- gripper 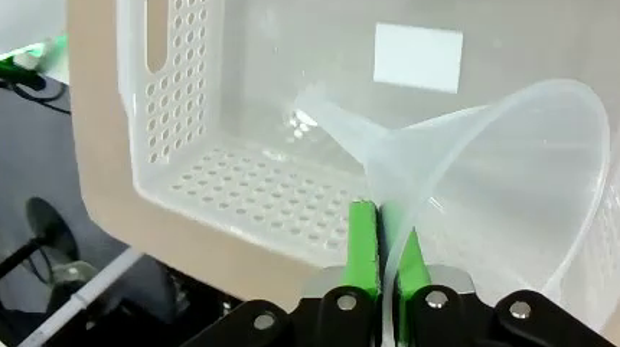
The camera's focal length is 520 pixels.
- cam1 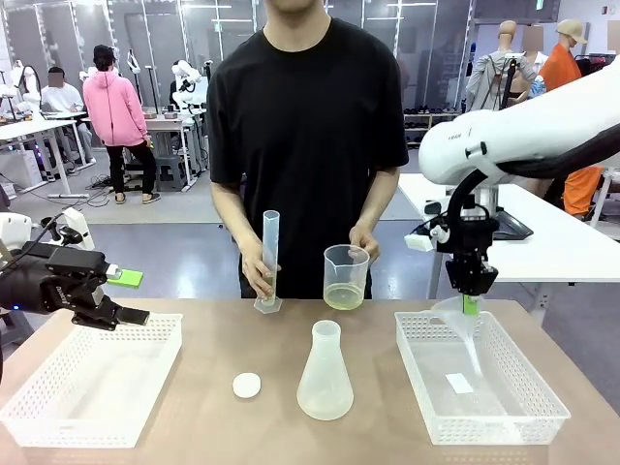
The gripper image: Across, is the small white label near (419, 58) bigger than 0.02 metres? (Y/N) Y.
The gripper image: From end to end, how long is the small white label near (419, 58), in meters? About 0.050 metres.
